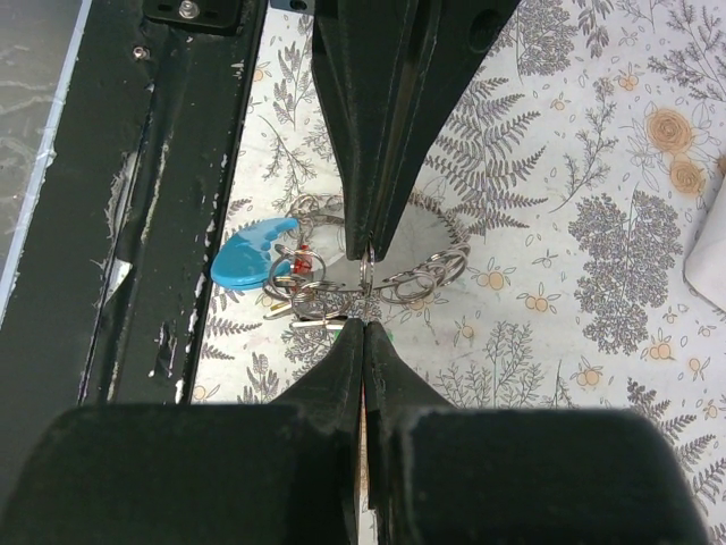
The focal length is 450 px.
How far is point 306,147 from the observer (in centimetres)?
32.5

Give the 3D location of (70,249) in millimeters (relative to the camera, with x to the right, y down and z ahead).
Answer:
(-197, -19, 292)

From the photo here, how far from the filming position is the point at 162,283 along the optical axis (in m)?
0.30

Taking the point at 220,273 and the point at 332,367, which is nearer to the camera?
the point at 332,367

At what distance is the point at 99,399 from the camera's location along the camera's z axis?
0.910ft

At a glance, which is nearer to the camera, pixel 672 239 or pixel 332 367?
pixel 332 367

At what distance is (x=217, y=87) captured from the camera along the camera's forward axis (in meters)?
0.33

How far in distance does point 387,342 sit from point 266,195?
22.0cm

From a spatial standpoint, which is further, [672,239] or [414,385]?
[672,239]

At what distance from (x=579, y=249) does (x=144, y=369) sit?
0.31 meters

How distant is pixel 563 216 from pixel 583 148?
0.06m

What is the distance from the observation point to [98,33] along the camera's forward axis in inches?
12.87

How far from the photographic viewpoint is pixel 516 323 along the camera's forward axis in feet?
1.02

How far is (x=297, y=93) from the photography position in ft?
1.09

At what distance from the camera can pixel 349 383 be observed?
9.2 cm

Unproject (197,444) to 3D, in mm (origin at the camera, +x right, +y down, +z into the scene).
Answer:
(-12, 12, 33)

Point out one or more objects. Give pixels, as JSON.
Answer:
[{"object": "red key", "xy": [301, 261]}, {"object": "keyring", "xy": [368, 273]}]

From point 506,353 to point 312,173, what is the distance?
0.614ft
